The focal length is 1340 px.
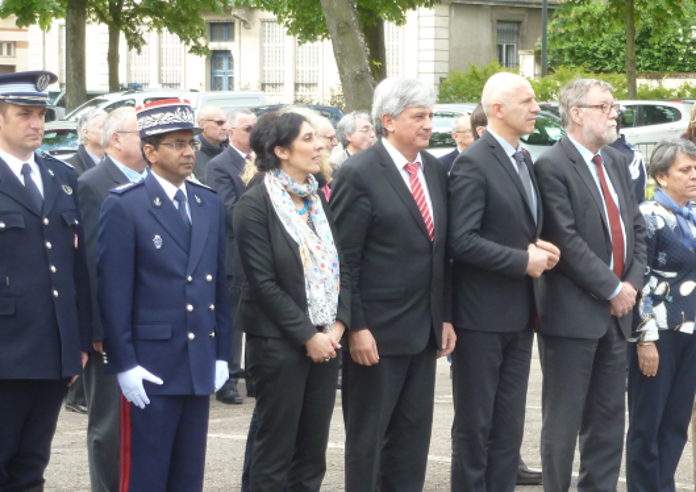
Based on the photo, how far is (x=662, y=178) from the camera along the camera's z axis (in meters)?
6.95

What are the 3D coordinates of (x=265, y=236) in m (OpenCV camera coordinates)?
(-0.35, -0.04, 5.75)

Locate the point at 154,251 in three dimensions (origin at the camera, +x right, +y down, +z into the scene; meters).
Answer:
(-0.78, 0.02, 5.46)

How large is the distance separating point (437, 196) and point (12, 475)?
2.25 m

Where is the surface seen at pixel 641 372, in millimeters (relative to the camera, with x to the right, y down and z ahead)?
(1504, 651, 6838)

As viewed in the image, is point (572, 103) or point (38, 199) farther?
point (572, 103)

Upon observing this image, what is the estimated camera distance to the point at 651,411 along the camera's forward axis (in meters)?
6.79

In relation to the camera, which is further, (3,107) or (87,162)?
(87,162)

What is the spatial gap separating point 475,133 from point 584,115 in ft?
7.07

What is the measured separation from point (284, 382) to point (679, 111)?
74.3ft

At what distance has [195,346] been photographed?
5.48 m

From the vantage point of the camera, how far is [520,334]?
6339 mm

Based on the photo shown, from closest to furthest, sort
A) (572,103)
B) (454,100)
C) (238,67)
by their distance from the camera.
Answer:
(572,103)
(454,100)
(238,67)

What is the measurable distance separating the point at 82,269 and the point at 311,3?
889 inches

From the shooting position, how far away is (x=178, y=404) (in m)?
5.49

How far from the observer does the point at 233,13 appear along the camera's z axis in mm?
51620

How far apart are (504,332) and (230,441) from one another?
3319 millimetres

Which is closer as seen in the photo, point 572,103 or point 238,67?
point 572,103

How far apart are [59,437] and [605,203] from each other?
4.53 meters

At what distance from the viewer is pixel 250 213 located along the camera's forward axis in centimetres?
576

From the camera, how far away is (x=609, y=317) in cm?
649

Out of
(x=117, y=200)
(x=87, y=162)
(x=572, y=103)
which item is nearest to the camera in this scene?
(x=117, y=200)

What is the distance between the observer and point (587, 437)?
6618mm
